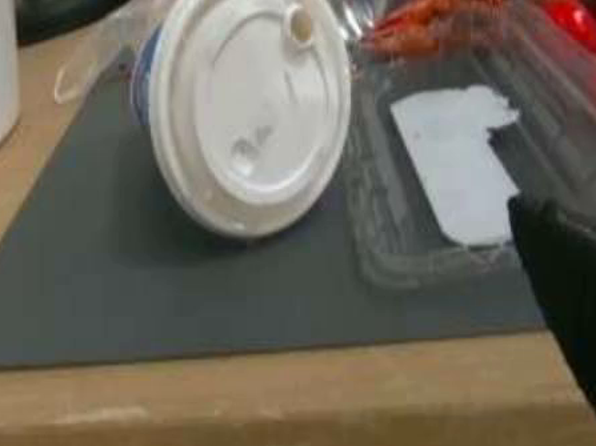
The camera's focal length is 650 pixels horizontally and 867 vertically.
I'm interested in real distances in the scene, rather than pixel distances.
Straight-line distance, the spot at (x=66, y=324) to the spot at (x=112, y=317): 2.0 centimetres.
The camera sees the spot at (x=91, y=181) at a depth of 35.3 centimetres.
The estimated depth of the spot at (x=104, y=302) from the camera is 26.3 centimetres.
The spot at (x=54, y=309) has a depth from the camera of 26.2 centimetres.
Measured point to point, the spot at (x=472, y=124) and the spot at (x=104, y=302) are 18.7 centimetres apart.
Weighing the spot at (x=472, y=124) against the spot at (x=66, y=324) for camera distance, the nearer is the spot at (x=66, y=324).
